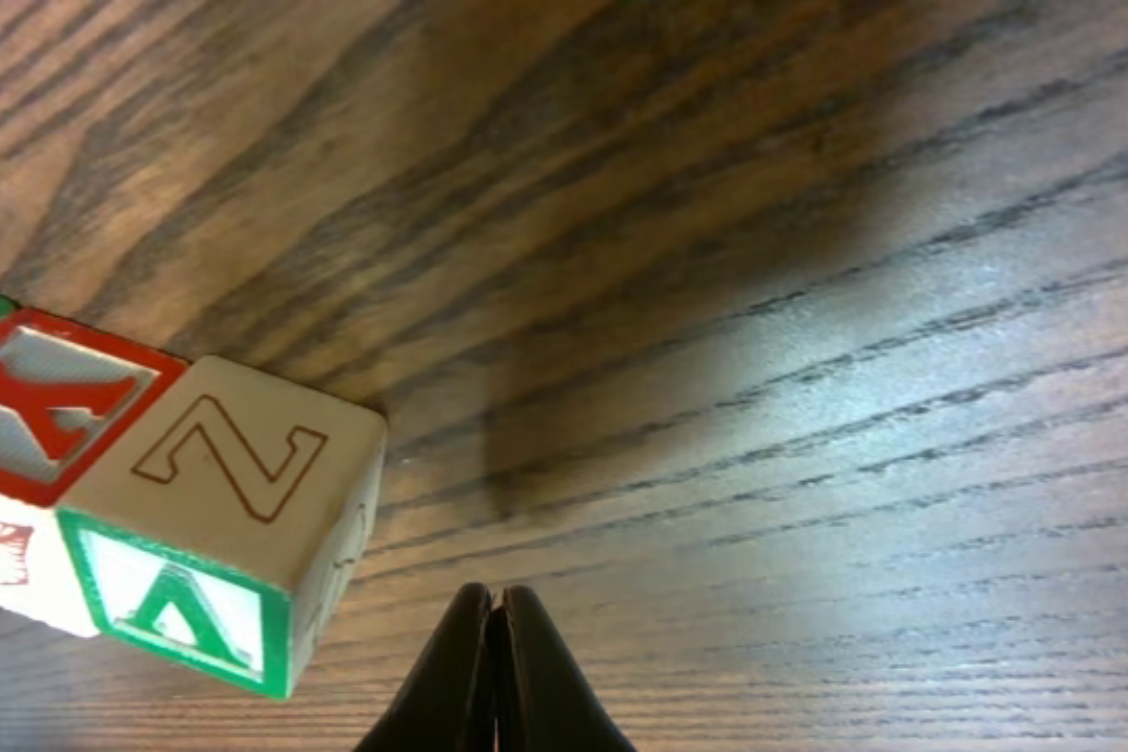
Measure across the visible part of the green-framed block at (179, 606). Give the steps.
Real size: about 2.9 cm
Opposite edges: (76, 568), (292, 648)
Size in pixels = sqrt((292 - 76)^2 + (648 - 568)^2) = 230 px
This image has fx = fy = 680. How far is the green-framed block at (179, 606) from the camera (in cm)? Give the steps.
Depth = focal length * real size / size in pixels = 680 * 2.9 / 230 = 8.6 cm
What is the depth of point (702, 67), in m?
0.062
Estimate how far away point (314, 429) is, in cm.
9.3
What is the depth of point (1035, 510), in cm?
8.0
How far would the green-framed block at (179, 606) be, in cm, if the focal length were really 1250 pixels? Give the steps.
Depth = focal length * real size / size in pixels = 1250 * 2.9 / 230 = 15.8 cm
